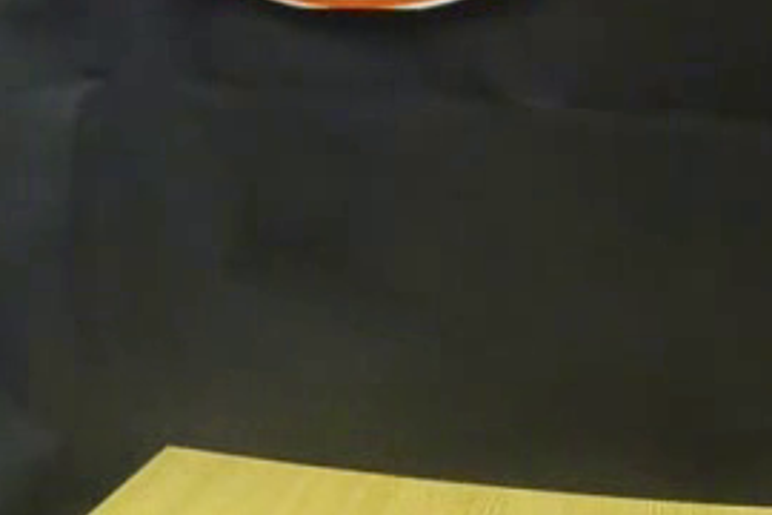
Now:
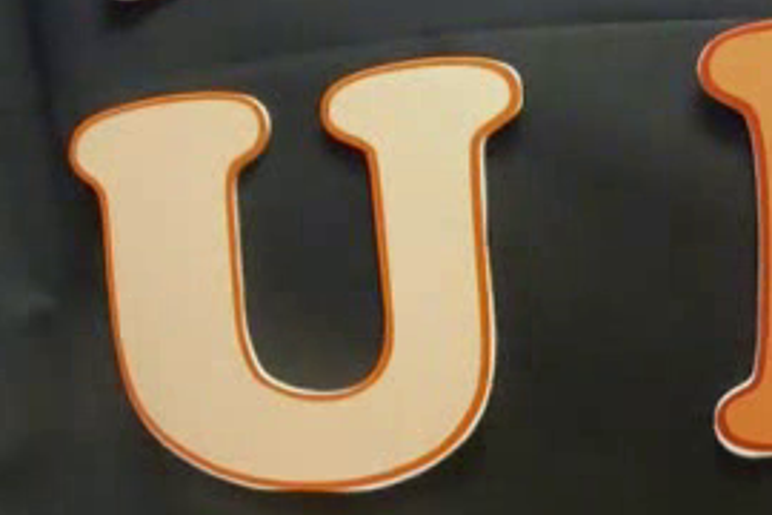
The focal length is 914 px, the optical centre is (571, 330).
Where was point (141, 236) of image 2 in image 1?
out of view
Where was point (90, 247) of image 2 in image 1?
out of view
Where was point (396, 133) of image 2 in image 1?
out of view
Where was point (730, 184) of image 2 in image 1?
out of view
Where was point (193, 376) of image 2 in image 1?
out of view
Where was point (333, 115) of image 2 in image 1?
out of view
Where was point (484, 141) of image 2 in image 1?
out of view
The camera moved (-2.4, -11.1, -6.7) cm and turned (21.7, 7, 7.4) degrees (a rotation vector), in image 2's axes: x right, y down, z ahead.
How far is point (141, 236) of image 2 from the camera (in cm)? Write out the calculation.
In image 1: out of view, so can't triangulate
Depth by eye ~ 56.3 cm
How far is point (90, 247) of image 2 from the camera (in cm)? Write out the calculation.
In image 1: out of view, so can't triangulate
Depth by eye ~ 57.5 cm
